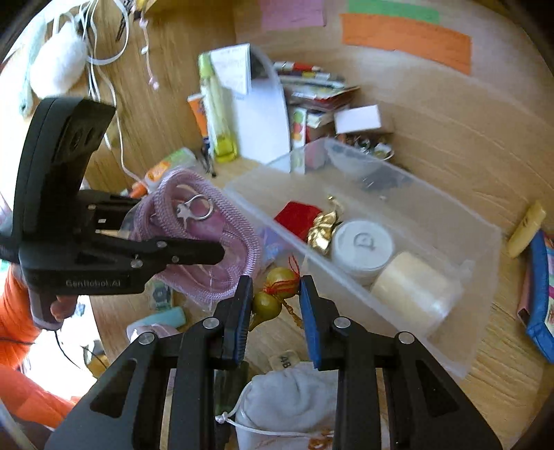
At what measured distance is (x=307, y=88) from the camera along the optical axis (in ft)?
0.83

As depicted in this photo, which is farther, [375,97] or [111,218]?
[375,97]

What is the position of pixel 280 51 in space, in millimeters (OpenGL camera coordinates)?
(14, 358, -317)

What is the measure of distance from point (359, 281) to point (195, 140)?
0.43 metres

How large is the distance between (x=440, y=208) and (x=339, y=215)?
0.13 m

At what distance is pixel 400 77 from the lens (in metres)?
0.22

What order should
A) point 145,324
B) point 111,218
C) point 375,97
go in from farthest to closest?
point 375,97 → point 145,324 → point 111,218

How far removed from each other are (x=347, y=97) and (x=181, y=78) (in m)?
0.32

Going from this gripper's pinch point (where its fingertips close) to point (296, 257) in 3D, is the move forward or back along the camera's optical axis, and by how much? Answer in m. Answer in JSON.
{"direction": "forward", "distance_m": 0.037}

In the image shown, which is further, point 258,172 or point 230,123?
point 230,123

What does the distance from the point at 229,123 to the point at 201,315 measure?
336 mm

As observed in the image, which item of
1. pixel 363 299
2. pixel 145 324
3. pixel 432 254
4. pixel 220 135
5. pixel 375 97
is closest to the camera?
pixel 363 299

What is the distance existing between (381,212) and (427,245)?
7.8 cm

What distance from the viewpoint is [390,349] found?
0.06m

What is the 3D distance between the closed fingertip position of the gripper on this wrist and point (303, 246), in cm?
3.7

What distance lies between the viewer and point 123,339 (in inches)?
6.82

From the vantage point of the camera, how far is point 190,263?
13.8cm

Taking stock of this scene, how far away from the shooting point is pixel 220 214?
15.7 cm

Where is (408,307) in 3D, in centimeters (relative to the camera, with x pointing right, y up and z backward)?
(9.7, -5.5, -12.4)

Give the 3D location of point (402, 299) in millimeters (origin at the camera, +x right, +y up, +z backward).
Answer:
(95, -51, -130)

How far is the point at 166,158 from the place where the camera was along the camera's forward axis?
14.96 inches

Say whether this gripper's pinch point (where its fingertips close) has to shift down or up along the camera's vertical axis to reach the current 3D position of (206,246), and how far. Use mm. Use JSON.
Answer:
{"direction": "up", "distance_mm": 25}

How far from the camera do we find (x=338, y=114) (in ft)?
0.90

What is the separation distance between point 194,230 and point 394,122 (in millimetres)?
332

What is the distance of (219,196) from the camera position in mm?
152

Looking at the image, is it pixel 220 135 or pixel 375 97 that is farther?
pixel 220 135

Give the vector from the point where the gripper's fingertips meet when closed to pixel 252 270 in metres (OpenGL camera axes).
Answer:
(-0.019, 0.003, -0.046)
